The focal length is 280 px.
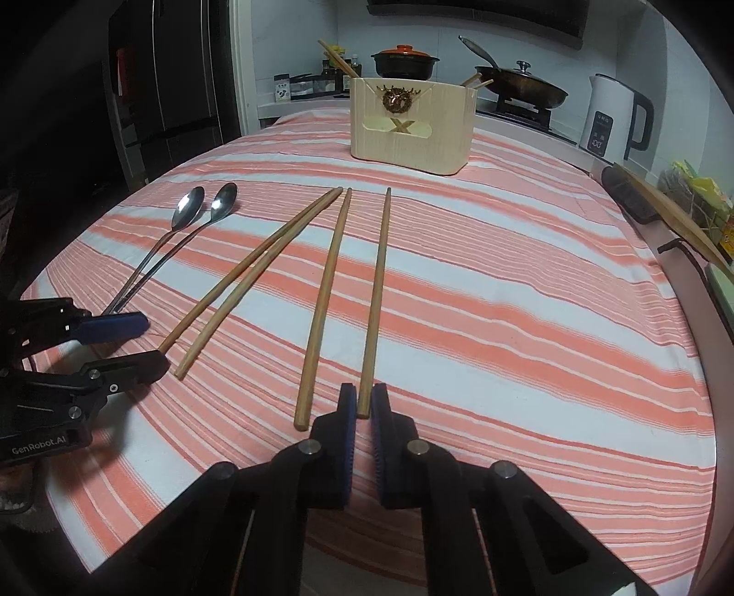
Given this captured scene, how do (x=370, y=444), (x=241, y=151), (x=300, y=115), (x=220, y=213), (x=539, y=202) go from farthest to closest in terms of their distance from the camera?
1. (x=300, y=115)
2. (x=241, y=151)
3. (x=539, y=202)
4. (x=220, y=213)
5. (x=370, y=444)

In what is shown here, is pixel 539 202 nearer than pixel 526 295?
No

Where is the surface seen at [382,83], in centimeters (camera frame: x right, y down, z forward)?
(2.6, -29.1, 26.1)

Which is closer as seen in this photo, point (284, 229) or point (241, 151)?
point (284, 229)

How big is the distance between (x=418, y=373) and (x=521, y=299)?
9.5 cm

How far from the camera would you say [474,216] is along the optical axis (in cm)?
24.1

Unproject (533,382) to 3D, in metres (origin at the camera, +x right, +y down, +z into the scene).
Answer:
(0.091, 0.035, 0.127)

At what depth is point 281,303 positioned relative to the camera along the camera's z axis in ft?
0.55

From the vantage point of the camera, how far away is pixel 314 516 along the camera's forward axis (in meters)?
0.09

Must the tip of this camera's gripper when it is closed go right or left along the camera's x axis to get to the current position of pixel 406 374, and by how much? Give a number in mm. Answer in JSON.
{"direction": "right", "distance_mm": 21}

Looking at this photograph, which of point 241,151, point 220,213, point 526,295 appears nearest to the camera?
point 526,295

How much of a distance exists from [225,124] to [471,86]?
88.0cm

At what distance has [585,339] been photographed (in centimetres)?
14.3

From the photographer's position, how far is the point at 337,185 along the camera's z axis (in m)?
0.29

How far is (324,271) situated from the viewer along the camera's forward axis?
186 millimetres

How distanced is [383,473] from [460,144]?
1.217 feet

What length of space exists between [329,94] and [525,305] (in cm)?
116.0

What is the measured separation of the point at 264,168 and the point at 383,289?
0.998 feet

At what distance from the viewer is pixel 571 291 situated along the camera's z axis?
0.569 ft

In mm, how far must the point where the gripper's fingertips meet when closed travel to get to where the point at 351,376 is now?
11

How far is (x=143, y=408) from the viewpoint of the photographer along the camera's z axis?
0.11 m

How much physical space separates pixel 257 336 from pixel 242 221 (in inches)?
5.85

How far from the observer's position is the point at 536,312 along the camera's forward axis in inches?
6.31

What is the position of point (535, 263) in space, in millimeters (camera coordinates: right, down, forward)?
(140, -43, 194)

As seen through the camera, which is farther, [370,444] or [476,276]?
[476,276]

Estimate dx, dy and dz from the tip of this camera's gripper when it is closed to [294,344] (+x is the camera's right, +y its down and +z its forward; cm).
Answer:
(-3.7, -2.2, 1.6)

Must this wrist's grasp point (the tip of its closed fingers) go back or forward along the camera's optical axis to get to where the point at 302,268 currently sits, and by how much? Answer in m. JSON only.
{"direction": "forward", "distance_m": 0.059}
